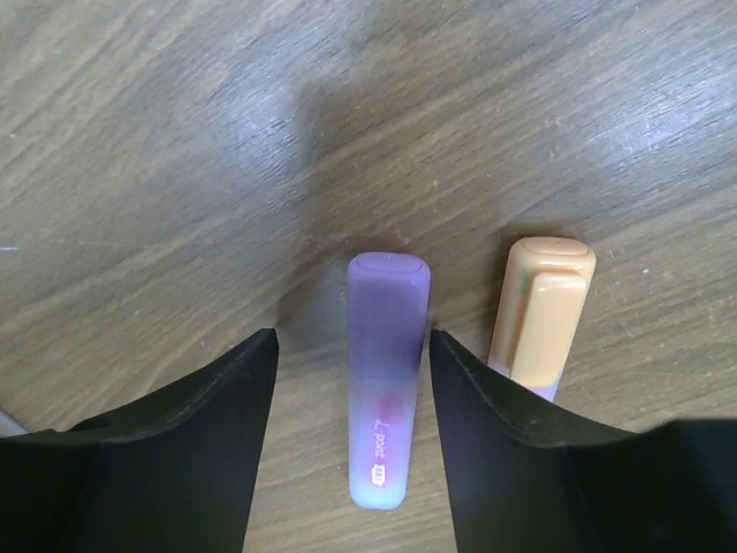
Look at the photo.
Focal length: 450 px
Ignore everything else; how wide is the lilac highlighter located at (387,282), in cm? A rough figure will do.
About 2 centimetres.
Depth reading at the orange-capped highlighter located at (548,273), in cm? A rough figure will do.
Its depth is about 12 centimetres.
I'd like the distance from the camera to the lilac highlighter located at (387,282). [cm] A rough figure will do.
12 centimetres.
